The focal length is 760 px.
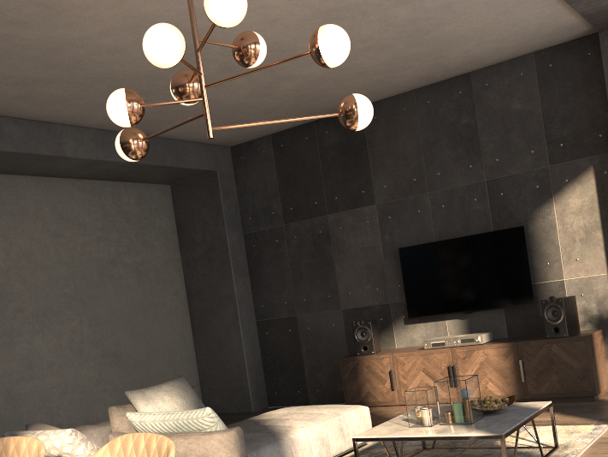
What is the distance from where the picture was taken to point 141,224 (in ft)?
27.9

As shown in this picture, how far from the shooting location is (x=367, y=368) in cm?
730

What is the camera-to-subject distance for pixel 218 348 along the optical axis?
8.63m

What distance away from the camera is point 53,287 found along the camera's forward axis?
289 inches

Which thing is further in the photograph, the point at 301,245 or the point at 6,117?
the point at 301,245

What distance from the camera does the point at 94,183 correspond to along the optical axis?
805 centimetres

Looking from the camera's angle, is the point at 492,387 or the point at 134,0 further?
the point at 492,387

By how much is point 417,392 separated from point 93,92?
3.57 metres

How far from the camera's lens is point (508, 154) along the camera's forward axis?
7.10m

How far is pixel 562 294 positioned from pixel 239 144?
3.97 meters

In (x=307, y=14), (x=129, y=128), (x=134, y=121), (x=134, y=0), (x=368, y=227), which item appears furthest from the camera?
(x=368, y=227)

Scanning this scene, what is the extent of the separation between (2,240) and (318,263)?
3218mm

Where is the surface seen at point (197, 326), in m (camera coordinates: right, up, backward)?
(-1.26, -1.15, -8.81)

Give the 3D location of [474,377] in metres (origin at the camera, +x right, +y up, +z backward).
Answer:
(1.01, -0.88, -4.44)

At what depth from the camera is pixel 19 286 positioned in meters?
7.02

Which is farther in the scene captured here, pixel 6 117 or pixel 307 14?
pixel 6 117

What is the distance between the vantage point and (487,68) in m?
7.22

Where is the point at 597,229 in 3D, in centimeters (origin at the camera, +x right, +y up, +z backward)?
(254, -2, -667)

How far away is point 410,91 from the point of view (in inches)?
301

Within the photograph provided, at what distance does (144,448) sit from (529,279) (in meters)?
5.31

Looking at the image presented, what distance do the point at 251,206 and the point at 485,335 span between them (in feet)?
10.5

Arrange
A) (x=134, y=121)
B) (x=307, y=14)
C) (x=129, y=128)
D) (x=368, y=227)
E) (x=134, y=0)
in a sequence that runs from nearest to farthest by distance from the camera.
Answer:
1. (x=134, y=121)
2. (x=129, y=128)
3. (x=134, y=0)
4. (x=307, y=14)
5. (x=368, y=227)

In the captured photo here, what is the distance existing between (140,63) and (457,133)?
3.16m
